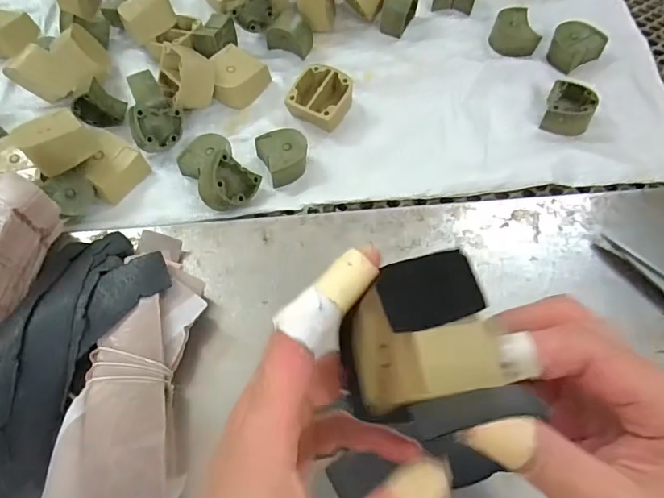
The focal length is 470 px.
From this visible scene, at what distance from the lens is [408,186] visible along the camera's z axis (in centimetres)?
42.5

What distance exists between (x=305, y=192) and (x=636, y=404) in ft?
0.98

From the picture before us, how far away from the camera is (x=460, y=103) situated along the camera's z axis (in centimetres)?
47.9

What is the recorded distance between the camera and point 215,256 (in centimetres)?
37.1

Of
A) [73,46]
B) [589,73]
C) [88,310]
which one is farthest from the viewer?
[589,73]

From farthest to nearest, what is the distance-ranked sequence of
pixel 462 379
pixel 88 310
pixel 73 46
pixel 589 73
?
1. pixel 589 73
2. pixel 73 46
3. pixel 88 310
4. pixel 462 379

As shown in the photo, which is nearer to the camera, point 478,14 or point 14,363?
point 14,363

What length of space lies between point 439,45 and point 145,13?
0.31 meters

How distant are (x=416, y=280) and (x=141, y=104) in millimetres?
354

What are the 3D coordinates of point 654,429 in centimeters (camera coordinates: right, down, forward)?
(10.4, 5.9, 16.4)

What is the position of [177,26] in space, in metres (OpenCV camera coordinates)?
(-0.168, -0.242, 0.499)

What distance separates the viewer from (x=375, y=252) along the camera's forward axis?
17.6 cm

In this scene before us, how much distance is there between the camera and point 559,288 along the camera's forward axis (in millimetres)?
366

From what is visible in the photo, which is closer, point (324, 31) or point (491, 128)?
point (491, 128)

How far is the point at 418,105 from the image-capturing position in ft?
1.56

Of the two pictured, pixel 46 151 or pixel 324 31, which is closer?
pixel 46 151

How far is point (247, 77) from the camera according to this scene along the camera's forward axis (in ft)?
1.49

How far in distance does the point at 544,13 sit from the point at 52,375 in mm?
592

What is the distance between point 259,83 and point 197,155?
0.11m

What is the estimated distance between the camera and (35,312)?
0.29 m

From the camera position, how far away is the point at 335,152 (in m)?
0.45

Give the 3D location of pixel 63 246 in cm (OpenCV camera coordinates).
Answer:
(-22.4, -0.2, 37.5)

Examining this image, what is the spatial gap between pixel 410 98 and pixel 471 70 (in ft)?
0.24
